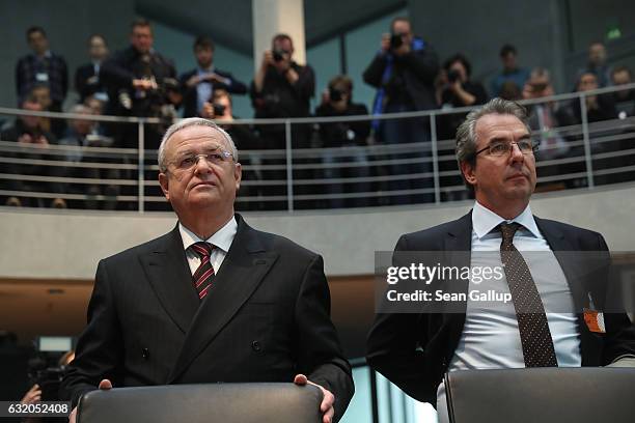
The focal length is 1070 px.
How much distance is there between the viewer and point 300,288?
118 inches

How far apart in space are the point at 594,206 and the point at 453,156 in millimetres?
1265

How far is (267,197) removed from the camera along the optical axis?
354 inches

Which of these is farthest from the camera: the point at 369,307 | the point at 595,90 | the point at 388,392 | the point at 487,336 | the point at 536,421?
the point at 388,392

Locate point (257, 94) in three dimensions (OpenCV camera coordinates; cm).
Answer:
(-48, -93, 856)

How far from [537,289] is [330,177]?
6.43 metres

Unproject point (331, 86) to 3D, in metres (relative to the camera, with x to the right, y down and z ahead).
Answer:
(0.12, -1.04, 8.94)

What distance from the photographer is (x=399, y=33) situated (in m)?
7.99

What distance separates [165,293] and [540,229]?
1151 mm

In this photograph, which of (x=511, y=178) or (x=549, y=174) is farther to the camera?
(x=549, y=174)

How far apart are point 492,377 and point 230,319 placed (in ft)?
2.40

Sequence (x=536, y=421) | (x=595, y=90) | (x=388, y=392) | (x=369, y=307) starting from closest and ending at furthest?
(x=536, y=421), (x=595, y=90), (x=369, y=307), (x=388, y=392)

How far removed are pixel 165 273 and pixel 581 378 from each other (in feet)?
3.86

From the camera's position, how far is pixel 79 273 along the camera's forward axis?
8.77 m

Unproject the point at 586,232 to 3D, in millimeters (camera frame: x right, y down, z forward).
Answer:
(825, 65, 3283)

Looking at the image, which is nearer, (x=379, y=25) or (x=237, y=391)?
(x=237, y=391)

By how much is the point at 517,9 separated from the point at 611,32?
123 centimetres

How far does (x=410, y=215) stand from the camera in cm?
905

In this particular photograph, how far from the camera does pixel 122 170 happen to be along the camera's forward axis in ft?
30.2

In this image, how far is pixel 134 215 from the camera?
29.4ft

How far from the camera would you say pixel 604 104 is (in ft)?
28.1

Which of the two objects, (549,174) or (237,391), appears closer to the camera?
(237,391)

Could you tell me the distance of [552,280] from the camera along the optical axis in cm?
309
